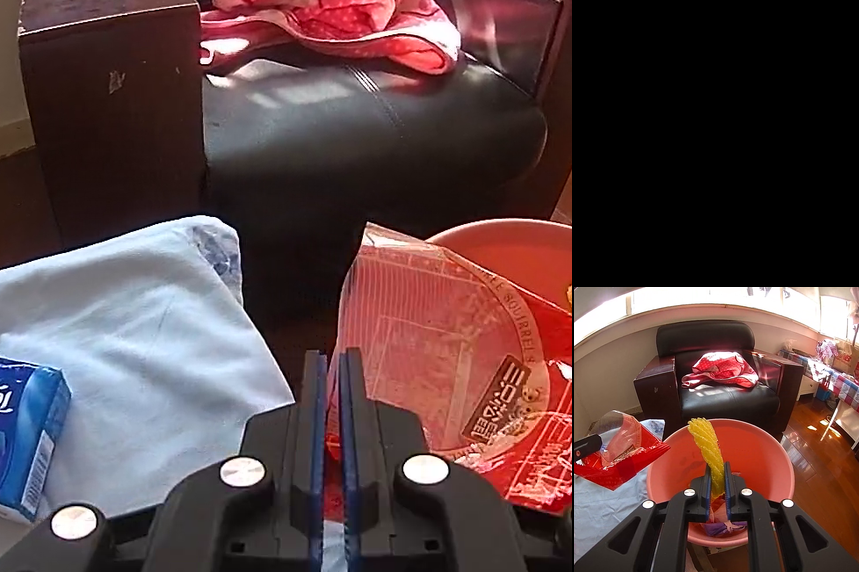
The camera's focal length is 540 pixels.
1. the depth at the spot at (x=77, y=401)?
approximately 258 mm
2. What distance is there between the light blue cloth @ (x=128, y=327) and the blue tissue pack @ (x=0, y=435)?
approximately 97 mm
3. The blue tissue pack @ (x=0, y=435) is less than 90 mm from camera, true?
no
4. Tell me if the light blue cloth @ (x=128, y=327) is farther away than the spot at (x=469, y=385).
yes
